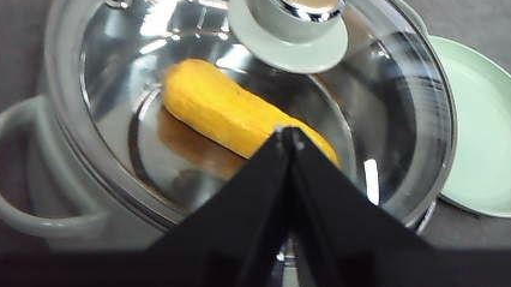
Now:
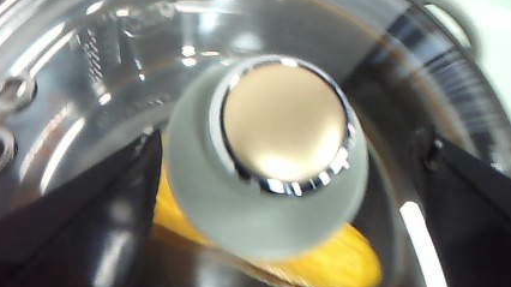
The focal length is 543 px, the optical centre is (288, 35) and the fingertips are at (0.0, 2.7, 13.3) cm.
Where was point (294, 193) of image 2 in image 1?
[307, 20]
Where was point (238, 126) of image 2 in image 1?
out of view
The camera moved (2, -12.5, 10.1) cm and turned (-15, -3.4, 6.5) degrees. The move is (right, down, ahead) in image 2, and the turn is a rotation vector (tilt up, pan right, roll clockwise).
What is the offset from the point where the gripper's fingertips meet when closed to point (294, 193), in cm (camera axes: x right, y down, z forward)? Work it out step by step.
In image 1: (307, 20)
Lens distortion: small
With the camera's turn undone = (307, 20) rotated by (15, 3.4, -6.5) degrees = (331, -131)
Shift in y = -131 - 193 = -324 px
Pixels from centre = -131 - 35 = -166 px
Depth = (focal length * move down - pixels from centre * move ahead) / shift = (543 * (-12.5) - (-166) * 10.1) / (-324) = (-6787.5 - (-1676.6)) / (-324) = -5110.9 / (-324) = 15.8 cm
Right of the camera = (x - centre x) * depth / focal length = (294 - 288) * 15.8 / 543 = 0.2 cm
Down from the camera = (y - centre y) * depth / focal length = (193 - 35) * 15.8 / 543 = 4.6 cm
From the fingertips = (right, down, depth) - fingertips = (0.2, 4.6, 15.8) - (0.0, 2.7, 13.3) = (0.2, 1.9, 2.5) cm
Between the fingers? no
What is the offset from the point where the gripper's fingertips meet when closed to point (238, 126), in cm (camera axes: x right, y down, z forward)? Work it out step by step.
In image 1: out of view, so can't triangulate
Depth by eye ≈ 16.3 cm
Right of the camera = (x - centre x) * depth / focal length = (238 - 288) * 16.3 / 543 = -1.5 cm
Down from the camera = (y - centre y) * depth / focal length = (126 - 35) * 16.3 / 543 = 2.7 cm
From the fingertips = (right, down, depth) - fingertips = (-1.5, 2.7, 16.3) - (0.0, 2.7, 13.3) = (-1.5, 0.0, 3.0) cm
Between the fingers? no
